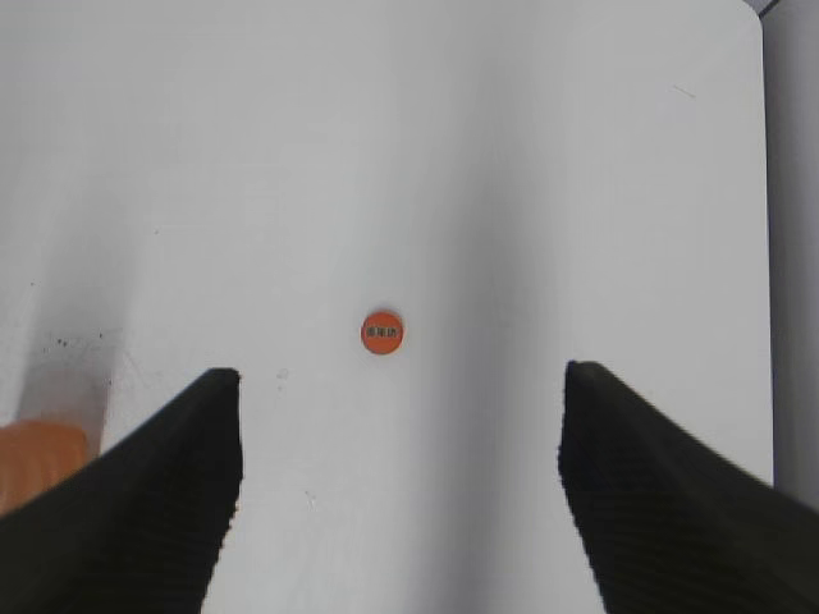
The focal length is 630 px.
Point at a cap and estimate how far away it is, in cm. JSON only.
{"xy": [381, 334], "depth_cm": 43.3}
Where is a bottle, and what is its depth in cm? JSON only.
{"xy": [40, 447], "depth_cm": 37.3}
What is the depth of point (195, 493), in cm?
9.4
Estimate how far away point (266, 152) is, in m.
0.449
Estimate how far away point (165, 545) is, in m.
0.085
